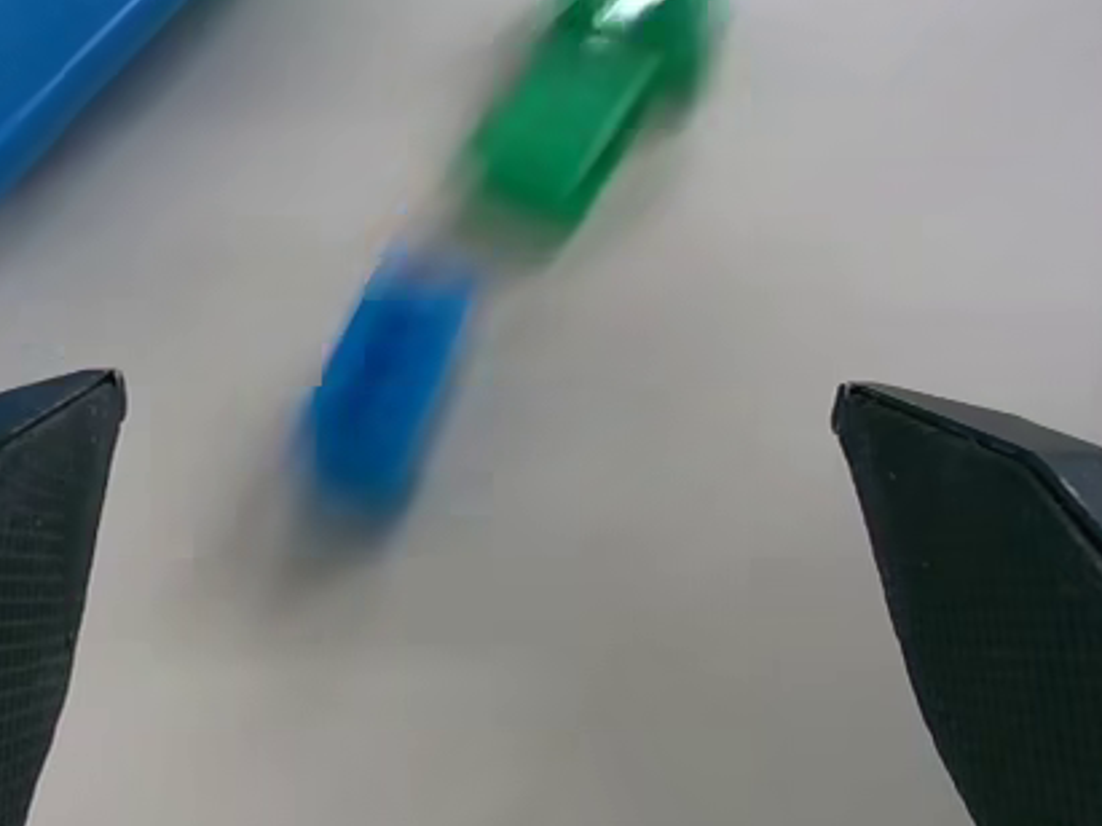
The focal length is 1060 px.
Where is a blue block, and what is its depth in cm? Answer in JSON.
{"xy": [384, 398], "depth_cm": 15.4}
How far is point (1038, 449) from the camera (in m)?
0.076
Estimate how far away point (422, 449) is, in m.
0.163
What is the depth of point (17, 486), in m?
0.076
